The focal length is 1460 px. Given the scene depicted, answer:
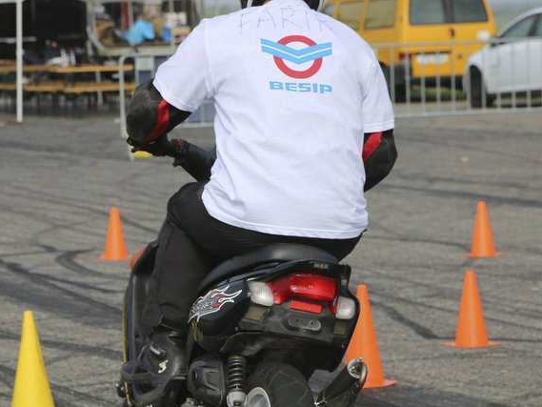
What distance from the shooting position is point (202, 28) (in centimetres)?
450

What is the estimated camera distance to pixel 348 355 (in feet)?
22.0

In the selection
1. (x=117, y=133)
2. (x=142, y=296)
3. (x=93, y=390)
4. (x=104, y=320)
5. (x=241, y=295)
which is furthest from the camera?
(x=117, y=133)

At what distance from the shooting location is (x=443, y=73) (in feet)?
84.1

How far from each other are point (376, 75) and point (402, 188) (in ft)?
31.4

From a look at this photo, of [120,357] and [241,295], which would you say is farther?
[120,357]

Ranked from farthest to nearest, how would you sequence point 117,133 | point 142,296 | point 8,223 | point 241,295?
point 117,133
point 8,223
point 142,296
point 241,295

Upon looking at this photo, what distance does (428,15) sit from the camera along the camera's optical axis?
26.6 metres

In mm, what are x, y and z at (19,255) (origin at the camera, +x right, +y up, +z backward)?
(-1809, -377, -10428)

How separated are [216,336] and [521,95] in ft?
62.5

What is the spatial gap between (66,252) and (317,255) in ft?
21.3

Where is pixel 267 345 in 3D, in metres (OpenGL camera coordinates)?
(-0.01, -0.42, -4.31)

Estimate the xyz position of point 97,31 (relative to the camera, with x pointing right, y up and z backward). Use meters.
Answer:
(-3.50, 3.46, -29.31)

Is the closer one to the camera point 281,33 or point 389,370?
point 281,33

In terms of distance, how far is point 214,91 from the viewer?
178 inches

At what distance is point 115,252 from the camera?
10.2 m

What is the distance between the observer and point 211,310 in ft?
14.2

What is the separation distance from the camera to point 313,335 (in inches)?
167

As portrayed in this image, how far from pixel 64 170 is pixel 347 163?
12077 millimetres

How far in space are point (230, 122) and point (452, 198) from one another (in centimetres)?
906

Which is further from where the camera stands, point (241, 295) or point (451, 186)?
point (451, 186)

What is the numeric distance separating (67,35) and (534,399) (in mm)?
25759

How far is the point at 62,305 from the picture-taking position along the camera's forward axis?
852 centimetres
